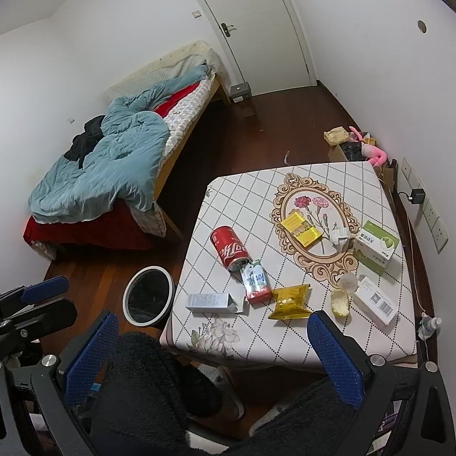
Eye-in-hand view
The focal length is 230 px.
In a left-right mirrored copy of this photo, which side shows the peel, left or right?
Left

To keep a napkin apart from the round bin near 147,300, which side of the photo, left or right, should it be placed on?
Right

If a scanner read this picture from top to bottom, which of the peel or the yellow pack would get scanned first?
The yellow pack

